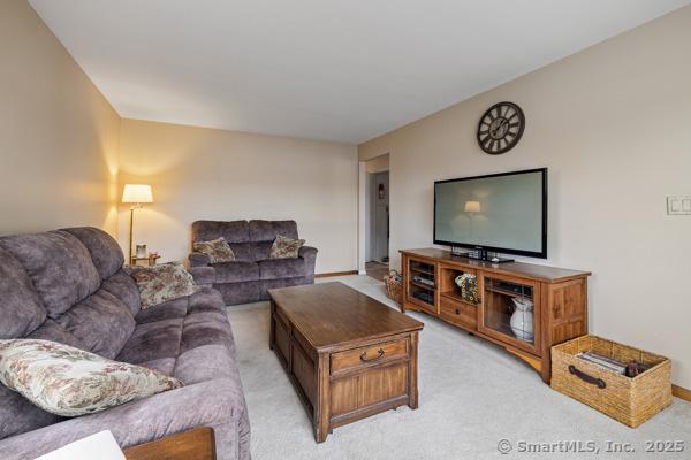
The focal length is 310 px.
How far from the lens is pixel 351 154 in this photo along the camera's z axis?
560 cm

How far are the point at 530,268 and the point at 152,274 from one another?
2943 mm

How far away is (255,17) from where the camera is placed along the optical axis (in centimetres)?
200

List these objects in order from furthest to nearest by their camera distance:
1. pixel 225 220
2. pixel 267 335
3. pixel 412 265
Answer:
pixel 225 220 → pixel 412 265 → pixel 267 335

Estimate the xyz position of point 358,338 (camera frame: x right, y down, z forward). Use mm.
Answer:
(68, 563, 1582)

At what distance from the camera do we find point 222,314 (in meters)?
2.14

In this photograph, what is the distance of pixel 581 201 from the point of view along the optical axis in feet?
7.74

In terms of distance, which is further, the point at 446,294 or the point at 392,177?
the point at 392,177

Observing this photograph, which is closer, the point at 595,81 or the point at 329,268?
the point at 595,81

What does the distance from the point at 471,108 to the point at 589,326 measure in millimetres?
2300

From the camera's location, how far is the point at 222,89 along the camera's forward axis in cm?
313

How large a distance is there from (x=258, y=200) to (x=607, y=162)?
13.8ft

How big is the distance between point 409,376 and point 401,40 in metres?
2.30

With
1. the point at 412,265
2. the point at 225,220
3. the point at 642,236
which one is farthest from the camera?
the point at 225,220

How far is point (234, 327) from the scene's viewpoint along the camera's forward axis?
3.02 metres

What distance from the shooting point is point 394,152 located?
4.59m

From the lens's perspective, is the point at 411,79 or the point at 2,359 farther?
the point at 411,79

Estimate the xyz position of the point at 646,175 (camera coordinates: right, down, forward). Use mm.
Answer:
(1994, -362, 2025)

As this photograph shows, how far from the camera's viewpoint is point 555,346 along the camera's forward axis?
80.4 inches

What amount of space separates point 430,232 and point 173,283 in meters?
2.84

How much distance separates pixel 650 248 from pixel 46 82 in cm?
423

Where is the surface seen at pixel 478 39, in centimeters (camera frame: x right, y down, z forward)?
(97, -139, 223)

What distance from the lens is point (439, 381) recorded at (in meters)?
2.06
